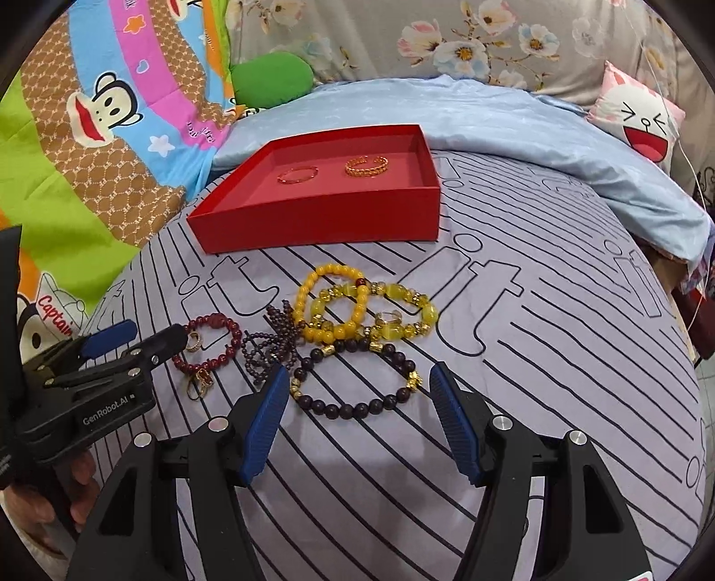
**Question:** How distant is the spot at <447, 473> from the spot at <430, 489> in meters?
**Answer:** 0.012

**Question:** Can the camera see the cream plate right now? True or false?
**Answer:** False

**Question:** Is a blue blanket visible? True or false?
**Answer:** True

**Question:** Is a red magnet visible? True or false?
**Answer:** False

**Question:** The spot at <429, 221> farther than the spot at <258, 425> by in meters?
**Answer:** 0.131

